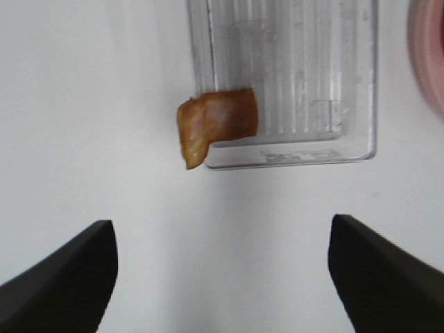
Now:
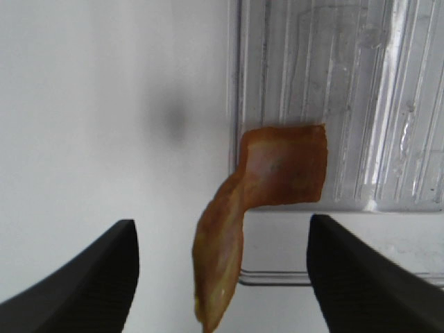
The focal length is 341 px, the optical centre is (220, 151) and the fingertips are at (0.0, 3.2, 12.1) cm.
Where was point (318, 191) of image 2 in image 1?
[255, 128]
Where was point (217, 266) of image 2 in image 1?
[190, 136]
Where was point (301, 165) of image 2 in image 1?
[242, 113]
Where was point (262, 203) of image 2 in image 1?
[221, 139]
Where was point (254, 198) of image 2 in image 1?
[215, 135]
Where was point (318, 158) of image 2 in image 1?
[252, 108]
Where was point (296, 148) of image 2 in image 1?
[238, 103]
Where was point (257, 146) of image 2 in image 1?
[214, 102]
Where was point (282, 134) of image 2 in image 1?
[228, 95]
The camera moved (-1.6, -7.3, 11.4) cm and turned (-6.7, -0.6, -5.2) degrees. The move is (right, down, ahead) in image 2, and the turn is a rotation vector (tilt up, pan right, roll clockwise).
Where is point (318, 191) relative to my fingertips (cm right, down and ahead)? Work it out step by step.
Same point in image 1: (255, 128)
Lens distortion: small
With the camera's turn undone = (255, 128) rotated by (6.7, 0.6, 5.2) degrees = (263, 91)
Disparity in y = 91 − 191 = -100 px
Pixels from centre = 91 − 151 = -60 px
Depth = (focal length × move down − pixels from centre × move ahead) / disparity = (341 × (-7.3) − (-60) × 11.4) / (-100) = (-2489.3 − (-684)) / (-100) = -1805.3 / (-100) = 18.1 cm
Right of the camera = (x − centre x) × depth / focal length = (318 − 220) × 18.1 / 341 = 5.2 cm
Down from the camera = (y − centre y) × depth / focal length = (191 − 151) × 18.1 / 341 = 2.1 cm
From the fingertips = (right, down, depth) − fingertips = (5.2, 2.1, 18.1) − (0.0, 3.2, 12.1) = (5.2, -1.1, 6.0) cm
Would closing now pinch that exact spot? no
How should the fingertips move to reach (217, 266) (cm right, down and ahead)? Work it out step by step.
Same point in image 1: (190, 136)
Lens distortion: small
With the camera's turn undone = (190, 136) rotated by (6.7, 0.6, 5.2) degrees = (197, 93)
Disparity in y = 93 − 266 = -173 px
Pixels from centre = 93 − 151 = -58 px
Depth = (focal length × move down − pixels from centre × move ahead) / disparity = (341 × (-7.3) − (-58) × 11.4) / (-173) = (-2489.3 − (-661.2)) / (-173) = -1828.1 / (-173) = 10.6 cm
Right of the camera = (x − centre x) × depth / focal length = (217 − 220) × 10.6 / 341 = -0.1 cm
Down from the camera = (y − centre y) × depth / focal length = (266 − 151) × 10.6 / 341 = 3.6 cm
From the fingertips = (right, down, depth) − fingertips = (-0.1, 3.6, 10.6) − (0.0, 3.2, 12.1) = (-0.1, 0.4, -1.5) cm
Would closing now pinch that exact spot? yes
